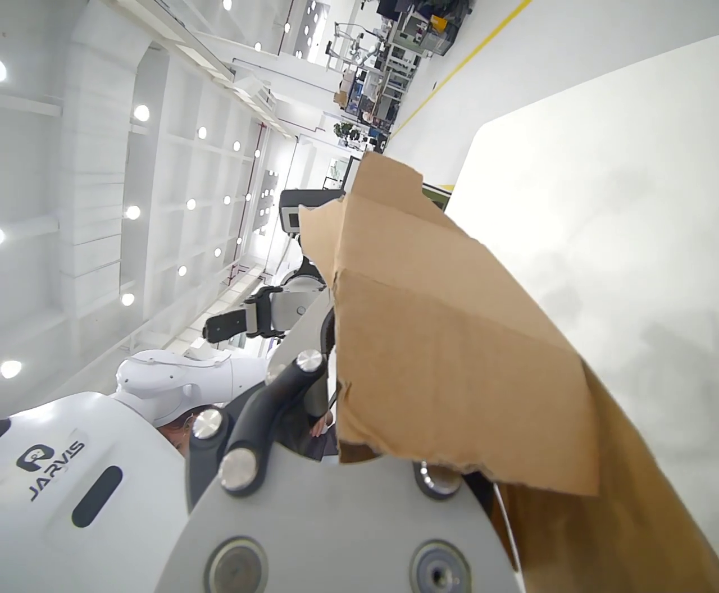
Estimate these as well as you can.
Compute the depth of pixel (503, 141) in camera coordinates. Use a full sentence.
Answer: From the viewpoint of this photo, pixel (503, 141) is 47.1 cm away.
please estimate depth for pixel (558, 484)
Use a full sentence.
Answer: The distance from the camera to pixel (558, 484) is 6.2 cm.
What is the depth value of pixel (449, 534)? Use a full sentence.
Answer: From the look of it, pixel (449, 534) is 4.8 cm from the camera.
Give me the difference in range between pixel (217, 267) and pixel (403, 312), the first being farther. Use a full sentence.
Answer: The camera's distance to pixel (217, 267) is greater than its distance to pixel (403, 312) by 684.4 cm.
Which one is more distant from the lens: pixel (139, 422) or pixel (588, 135)? Use a full sentence.
Answer: Ranking pixel (139, 422) and pixel (588, 135) by depth, the farther comes out as pixel (139, 422).
What is the direct line distance between pixel (449, 534) and pixel (139, 422)? Use a full sentence.
Answer: Pixel (449, 534) and pixel (139, 422) sit about 48.2 cm from each other.
Estimate the distance that separates pixel (217, 267) and pixel (403, 312). Use a full sentence.
Answer: From pixel (217, 267) to pixel (403, 312) it is 766.4 cm.
